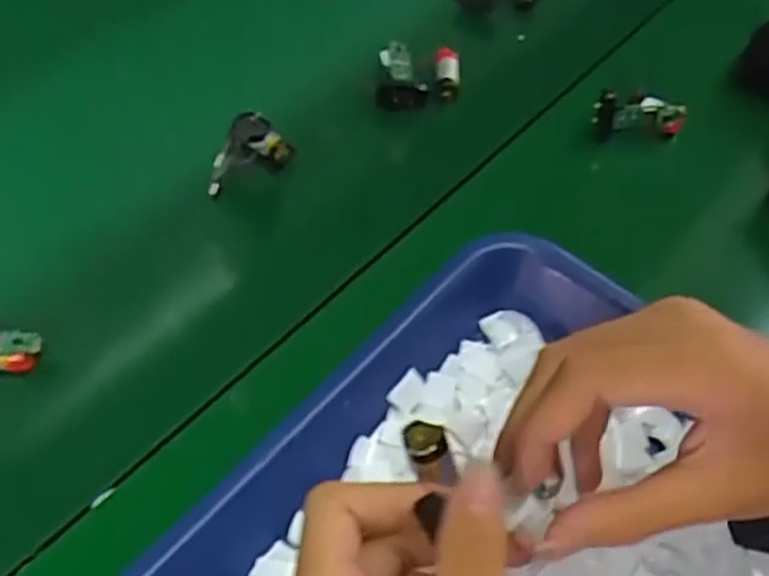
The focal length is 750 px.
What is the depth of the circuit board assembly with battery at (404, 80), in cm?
50.0
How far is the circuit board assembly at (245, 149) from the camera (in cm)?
44.8
